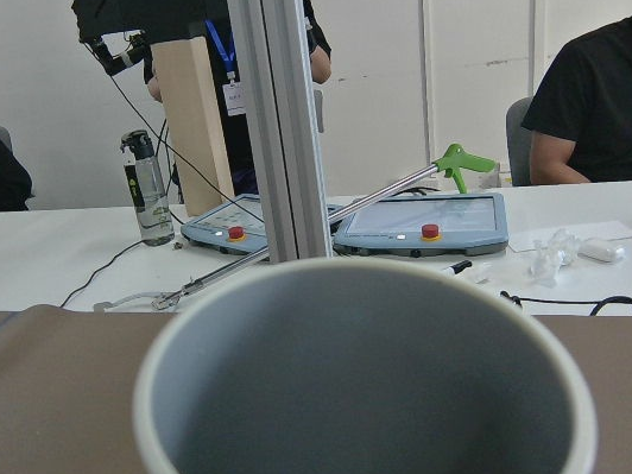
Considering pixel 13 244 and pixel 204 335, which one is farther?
pixel 13 244

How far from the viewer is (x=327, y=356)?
0.505ft

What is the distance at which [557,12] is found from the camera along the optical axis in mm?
2162

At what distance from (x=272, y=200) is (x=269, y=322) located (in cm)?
39.8

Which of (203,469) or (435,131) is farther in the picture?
(435,131)

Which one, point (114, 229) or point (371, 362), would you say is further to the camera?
point (114, 229)

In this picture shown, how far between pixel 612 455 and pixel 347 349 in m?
0.340

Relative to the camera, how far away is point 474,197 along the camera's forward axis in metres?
1.096

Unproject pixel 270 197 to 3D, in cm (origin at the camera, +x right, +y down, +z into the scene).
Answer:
(-4.5, -3.9, 53.7)

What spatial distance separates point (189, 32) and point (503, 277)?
30.96 inches

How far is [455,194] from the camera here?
3.708 ft

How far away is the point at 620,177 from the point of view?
1.316 metres

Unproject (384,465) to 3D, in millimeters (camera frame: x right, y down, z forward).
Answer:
(20, 66, 162)

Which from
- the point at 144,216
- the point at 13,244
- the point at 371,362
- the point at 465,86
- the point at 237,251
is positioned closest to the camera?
the point at 371,362

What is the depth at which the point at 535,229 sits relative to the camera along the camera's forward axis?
3.262ft

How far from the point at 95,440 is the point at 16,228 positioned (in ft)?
3.600

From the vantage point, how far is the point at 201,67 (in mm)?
1182

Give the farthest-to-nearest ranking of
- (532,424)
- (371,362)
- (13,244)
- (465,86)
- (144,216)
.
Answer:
1. (465,86)
2. (13,244)
3. (144,216)
4. (371,362)
5. (532,424)

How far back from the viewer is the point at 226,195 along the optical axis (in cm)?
128.0

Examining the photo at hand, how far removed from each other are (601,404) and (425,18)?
2071 millimetres

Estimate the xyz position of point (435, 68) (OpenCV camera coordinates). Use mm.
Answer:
(501, -709, 2308)

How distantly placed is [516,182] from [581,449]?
1.530 metres

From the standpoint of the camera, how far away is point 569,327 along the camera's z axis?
54.3cm
